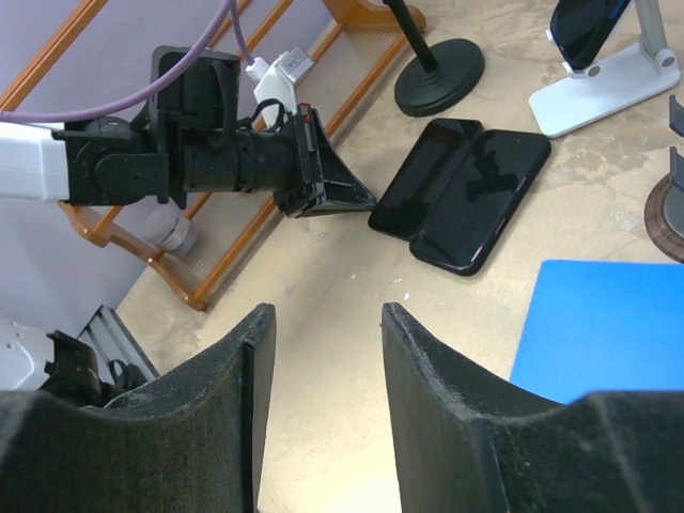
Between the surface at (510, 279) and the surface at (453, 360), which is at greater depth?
the surface at (510, 279)
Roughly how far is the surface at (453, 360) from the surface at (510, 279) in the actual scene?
around 0.305 m
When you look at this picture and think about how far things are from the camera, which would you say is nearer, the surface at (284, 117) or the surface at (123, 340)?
the surface at (284, 117)
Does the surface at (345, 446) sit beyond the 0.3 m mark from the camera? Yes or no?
yes
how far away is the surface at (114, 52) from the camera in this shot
around 0.663 m
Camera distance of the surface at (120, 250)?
around 0.751 m
